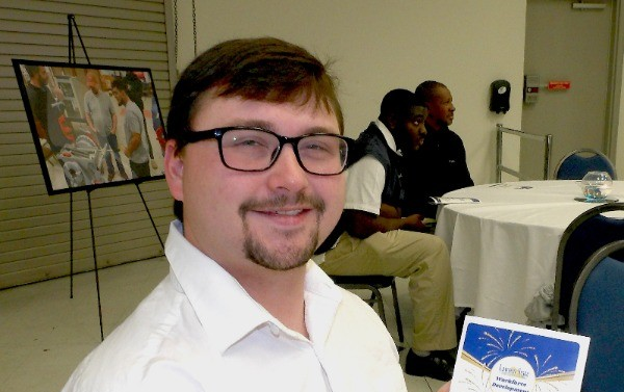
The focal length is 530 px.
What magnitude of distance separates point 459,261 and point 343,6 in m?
3.06

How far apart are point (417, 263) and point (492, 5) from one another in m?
3.56

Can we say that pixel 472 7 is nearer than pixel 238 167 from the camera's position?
No

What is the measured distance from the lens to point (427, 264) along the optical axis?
2.37 metres

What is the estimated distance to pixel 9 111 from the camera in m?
3.64

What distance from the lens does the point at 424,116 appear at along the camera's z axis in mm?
2617

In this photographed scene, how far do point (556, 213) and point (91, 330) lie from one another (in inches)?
97.7

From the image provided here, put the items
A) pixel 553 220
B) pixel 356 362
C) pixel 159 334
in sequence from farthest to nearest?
1. pixel 553 220
2. pixel 356 362
3. pixel 159 334

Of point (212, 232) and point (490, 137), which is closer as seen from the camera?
point (212, 232)

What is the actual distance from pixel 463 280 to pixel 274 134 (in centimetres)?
189

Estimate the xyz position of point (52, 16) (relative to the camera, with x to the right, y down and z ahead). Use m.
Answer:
(-1.84, -1.28, 3.75)

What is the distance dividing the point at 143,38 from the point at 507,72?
334 centimetres

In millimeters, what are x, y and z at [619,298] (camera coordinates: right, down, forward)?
(631, 212, 1085)

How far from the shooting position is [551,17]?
5250 millimetres

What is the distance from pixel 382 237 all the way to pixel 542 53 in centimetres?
392

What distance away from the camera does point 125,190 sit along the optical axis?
418cm

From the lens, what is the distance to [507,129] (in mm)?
4844

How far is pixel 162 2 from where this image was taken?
4234 mm

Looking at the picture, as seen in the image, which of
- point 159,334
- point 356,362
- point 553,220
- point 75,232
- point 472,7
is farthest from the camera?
point 472,7

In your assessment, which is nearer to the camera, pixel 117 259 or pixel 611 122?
pixel 117 259

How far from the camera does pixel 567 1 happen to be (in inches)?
205

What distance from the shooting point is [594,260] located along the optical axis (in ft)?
4.06

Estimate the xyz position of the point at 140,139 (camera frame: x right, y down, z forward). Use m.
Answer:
(-1.01, -0.33, 3.13)
